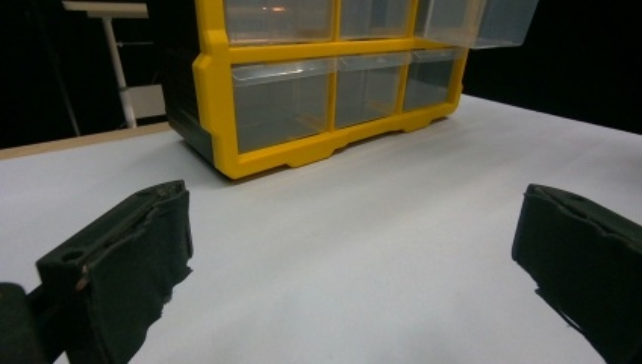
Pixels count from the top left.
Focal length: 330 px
Does the photo show a cabinet? Answer yes or no.
=> Yes.
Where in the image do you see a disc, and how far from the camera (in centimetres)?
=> I can't see the disc here.
